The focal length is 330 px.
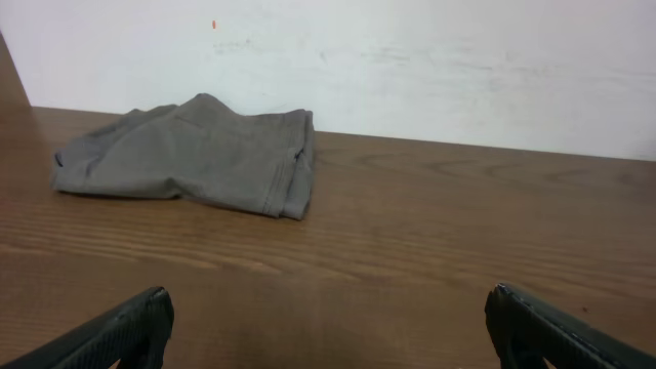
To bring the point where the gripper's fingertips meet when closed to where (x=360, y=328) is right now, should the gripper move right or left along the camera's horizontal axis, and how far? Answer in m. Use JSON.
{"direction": "right", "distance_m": 0.025}

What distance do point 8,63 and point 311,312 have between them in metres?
0.661

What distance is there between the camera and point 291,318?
27.7cm

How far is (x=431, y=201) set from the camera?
0.444 meters

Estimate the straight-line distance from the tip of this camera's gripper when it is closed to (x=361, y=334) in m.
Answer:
0.196

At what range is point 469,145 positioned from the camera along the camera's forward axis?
61.1cm

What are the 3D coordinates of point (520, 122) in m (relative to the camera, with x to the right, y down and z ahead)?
(0.334, -0.110, 0.583)

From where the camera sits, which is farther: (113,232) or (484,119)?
(484,119)

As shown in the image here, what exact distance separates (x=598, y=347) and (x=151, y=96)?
2.156 feet

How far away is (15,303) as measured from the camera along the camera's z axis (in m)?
0.267

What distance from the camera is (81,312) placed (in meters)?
0.265

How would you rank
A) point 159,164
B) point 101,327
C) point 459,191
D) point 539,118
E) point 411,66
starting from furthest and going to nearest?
point 539,118, point 411,66, point 459,191, point 159,164, point 101,327

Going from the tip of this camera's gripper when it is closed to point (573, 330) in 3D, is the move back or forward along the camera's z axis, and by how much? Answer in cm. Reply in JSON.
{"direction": "back", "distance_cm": 2.9}

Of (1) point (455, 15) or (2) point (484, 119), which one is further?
(2) point (484, 119)

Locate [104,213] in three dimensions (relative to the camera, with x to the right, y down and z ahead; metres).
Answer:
(-0.254, 0.032, 0.369)

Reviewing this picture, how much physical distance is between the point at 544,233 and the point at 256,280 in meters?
0.346

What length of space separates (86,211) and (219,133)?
17.8 cm

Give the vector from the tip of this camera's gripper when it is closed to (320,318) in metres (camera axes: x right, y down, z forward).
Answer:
(-0.008, 0.078, 0.184)

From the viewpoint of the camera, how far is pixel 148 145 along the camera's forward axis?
40.5 cm

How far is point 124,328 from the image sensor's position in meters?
0.073

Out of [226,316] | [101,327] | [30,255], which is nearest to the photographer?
[101,327]

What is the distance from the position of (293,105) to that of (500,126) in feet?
1.208

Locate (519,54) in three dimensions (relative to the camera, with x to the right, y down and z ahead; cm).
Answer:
(29.9, -20.7, 52.4)

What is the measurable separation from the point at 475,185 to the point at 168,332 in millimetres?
476

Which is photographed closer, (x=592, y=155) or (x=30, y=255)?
(x=30, y=255)

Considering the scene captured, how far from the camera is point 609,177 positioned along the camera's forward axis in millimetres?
549

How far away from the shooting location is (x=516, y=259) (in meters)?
0.359
